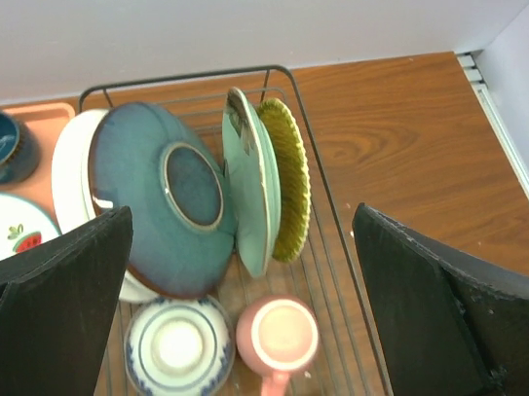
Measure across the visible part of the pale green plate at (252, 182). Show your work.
Real span ≈ 16.5 cm
Edge pixels: (238, 89), (266, 266)
Apparent span = √((266 - 238)² + (266 - 89)²) = 179 px
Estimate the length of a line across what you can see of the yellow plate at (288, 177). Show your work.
Real span ≈ 15.8 cm
Edge pixels: (278, 98), (296, 258)
Apparent span = √((296 - 278)² + (258 - 98)²) = 161 px
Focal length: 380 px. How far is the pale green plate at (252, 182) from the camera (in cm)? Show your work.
Depth = focal length × real span / apparent span = 380 × 16.5 / 179 = 35.0 cm
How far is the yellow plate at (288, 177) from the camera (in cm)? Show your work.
Depth = focal length × real span / apparent span = 380 × 15.8 / 161 = 37.3 cm
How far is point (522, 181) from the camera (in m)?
0.559
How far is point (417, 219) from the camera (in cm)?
51.8
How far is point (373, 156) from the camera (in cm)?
55.0
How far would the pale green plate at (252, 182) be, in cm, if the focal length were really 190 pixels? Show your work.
Depth = focal length × real span / apparent span = 190 × 16.5 / 179 = 17.5 cm
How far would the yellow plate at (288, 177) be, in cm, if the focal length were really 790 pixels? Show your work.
Depth = focal length × real span / apparent span = 790 × 15.8 / 161 = 77.5 cm
